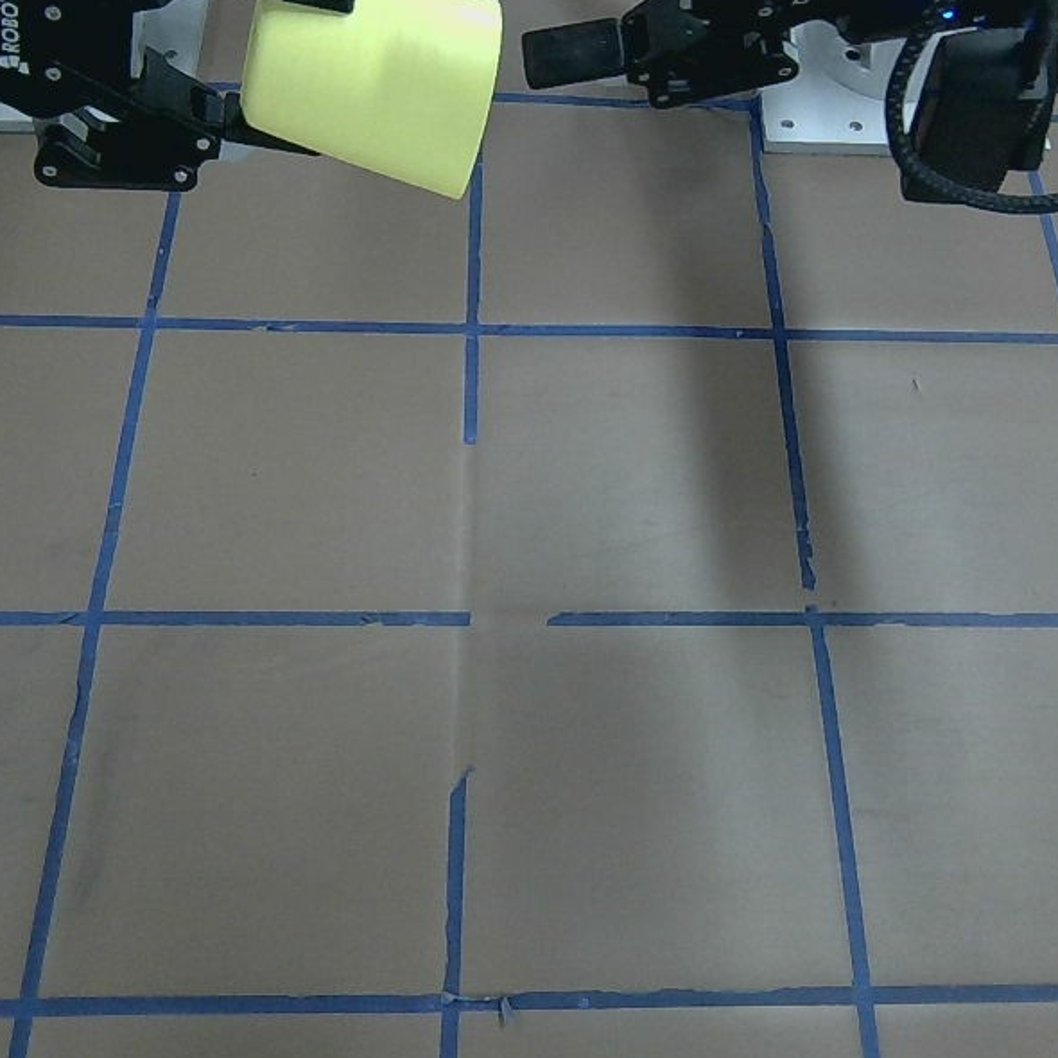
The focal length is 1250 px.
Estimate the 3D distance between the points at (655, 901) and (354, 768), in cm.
20.6
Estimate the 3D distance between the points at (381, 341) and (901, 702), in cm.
46.0
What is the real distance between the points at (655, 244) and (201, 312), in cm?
36.5
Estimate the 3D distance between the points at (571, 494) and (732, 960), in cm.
32.8
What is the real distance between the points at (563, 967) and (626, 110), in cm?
69.6
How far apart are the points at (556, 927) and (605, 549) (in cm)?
25.4
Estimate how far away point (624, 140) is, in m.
1.074
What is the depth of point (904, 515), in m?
0.905
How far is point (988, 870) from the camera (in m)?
0.786
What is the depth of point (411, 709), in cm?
82.1
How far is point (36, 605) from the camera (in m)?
0.841
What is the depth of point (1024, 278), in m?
1.025
